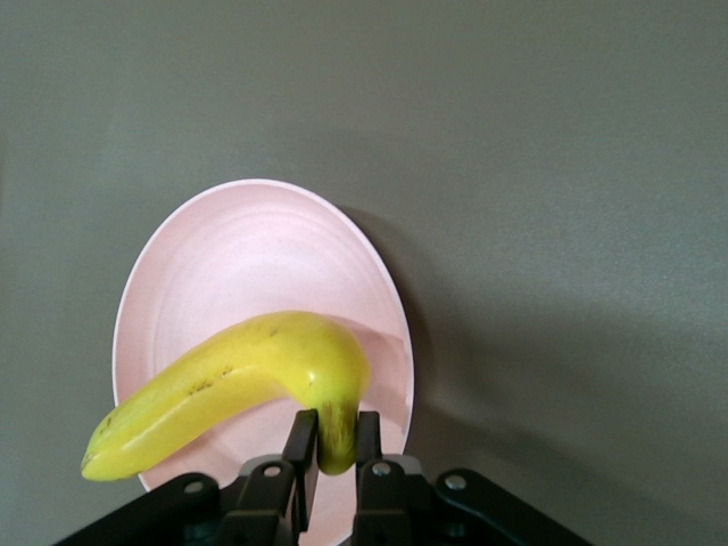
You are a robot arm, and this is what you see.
line length the banana at (232, 386) to the plate at (228, 256) ... 0.10 m
distance from camera to the spot at pixel (529, 429) ... 0.19 m
the plate at (228, 256) observed depth ... 0.26 m
camera-to-banana at (232, 386) distance ... 0.18 m
sensor-to-spot at pixel (253, 27) distance ... 0.28 m
